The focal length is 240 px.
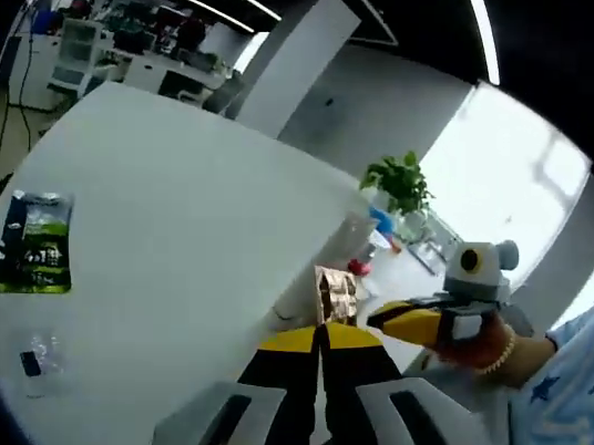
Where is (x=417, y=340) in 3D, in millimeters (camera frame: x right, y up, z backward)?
(90, -92, -147)

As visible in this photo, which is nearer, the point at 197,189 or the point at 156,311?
the point at 156,311

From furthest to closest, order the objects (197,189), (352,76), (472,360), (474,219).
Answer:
(352,76), (474,219), (197,189), (472,360)

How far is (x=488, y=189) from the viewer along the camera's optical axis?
1789mm

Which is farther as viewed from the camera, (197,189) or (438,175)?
(438,175)

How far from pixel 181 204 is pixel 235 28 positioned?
5.40m

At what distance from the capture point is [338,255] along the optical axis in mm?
219

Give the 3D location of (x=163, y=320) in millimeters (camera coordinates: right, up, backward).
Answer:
(-143, -103, -205)

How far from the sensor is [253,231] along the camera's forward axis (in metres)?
0.44

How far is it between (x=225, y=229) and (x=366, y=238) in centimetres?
25.2

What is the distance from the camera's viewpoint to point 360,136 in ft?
9.54

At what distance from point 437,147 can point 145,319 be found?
283.4 centimetres

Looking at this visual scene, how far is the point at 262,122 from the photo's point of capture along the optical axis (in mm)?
2872

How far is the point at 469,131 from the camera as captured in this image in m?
1.95

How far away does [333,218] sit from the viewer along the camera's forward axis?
0.75 m

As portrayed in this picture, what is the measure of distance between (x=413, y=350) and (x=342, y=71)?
12.834 feet

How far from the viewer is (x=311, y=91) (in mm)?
3527

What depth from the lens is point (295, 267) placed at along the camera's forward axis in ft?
1.39

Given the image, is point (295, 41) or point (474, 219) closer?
point (474, 219)

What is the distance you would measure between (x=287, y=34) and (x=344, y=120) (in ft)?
4.80

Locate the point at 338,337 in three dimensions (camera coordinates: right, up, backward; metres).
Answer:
(0.016, -0.048, -0.088)

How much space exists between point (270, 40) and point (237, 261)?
10.513 feet

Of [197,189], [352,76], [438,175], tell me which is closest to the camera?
[197,189]
